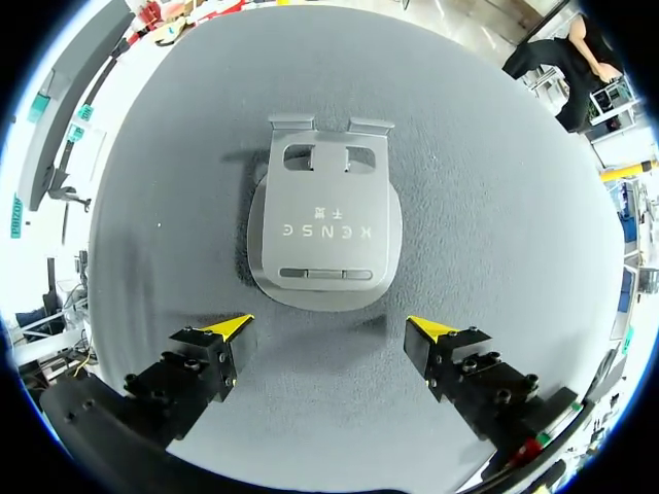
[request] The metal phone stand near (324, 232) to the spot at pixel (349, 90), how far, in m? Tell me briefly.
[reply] ~0.100 meters
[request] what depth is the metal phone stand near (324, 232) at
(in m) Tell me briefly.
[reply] I'd say 0.097 meters.
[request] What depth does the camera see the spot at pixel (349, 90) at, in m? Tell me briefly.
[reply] Its depth is about 0.118 meters.
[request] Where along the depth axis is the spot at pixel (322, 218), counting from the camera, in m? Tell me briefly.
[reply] Maybe 0.097 meters.
